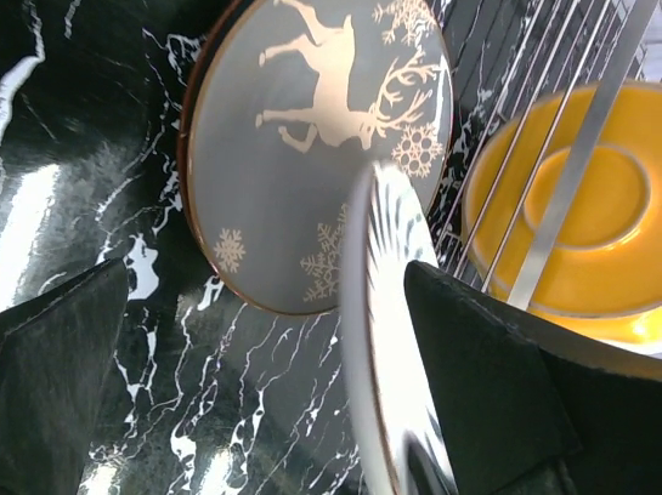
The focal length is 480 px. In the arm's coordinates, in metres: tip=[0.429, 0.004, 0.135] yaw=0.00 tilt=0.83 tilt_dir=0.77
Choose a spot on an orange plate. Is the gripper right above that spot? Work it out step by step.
Orange plate: pixel (598, 289)
Where the gripper would land: (120, 182)
Offset right in the picture ≈ 0.251 m
Offset up in the picture ≈ -0.078 m
Picture right, in the arm's axes = (cos(yaw), sin(yaw)) = (cos(0.00), sin(0.00)) = (1.000, 0.000)
Picture up, in the arm's axes = (-sin(yaw), cos(yaw)) = (0.000, 1.000)
Move = offset right × picture right + offset up × picture up = 0.251 × (1.000, 0.000) + (-0.078) × (0.000, 1.000) = (0.251, -0.078) m
Target = tip + move = (0.429, 0.004) + (0.251, -0.078) = (0.680, -0.074) m
Length of the move = √(0.251² + (-0.078)²) = 0.263 m
Lined up (within 0.02 m)? 0.263 ≥ 0.02, so no
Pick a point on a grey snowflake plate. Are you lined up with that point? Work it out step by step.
Grey snowflake plate: pixel (326, 81)
Where the gripper would land: (120, 182)
Offset right in the picture ≈ 0.118 m
Offset up in the picture ≈ 0.048 m
Picture right, in the arm's axes = (cos(yaw), sin(yaw)) = (cos(0.00), sin(0.00)) = (1.000, 0.000)
Picture up, in the arm's axes = (-sin(yaw), cos(yaw)) = (0.000, 1.000)
Move = offset right × picture right + offset up × picture up = 0.118 × (1.000, 0.000) + 0.048 × (0.000, 1.000) = (0.118, 0.048) m
Target = tip + move = (0.429, 0.004) + (0.118, 0.048) = (0.547, 0.052) m
Length of the move = √(0.118² + 0.048²) = 0.127 m
Lined up (within 0.02 m)? 0.127 ≥ 0.02, so no
